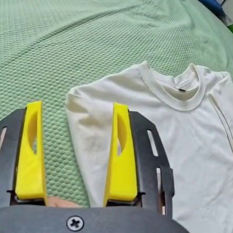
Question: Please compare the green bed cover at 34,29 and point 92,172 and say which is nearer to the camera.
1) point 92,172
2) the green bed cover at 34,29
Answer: 1) point 92,172

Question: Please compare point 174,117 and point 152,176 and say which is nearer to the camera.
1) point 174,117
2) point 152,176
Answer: 2) point 152,176

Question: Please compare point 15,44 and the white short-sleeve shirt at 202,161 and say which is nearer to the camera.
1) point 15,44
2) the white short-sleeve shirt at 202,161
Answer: 1) point 15,44

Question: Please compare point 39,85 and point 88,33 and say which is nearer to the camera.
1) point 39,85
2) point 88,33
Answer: 1) point 39,85

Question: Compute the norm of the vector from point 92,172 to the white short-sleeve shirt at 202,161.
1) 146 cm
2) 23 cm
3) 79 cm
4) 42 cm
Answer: 2) 23 cm

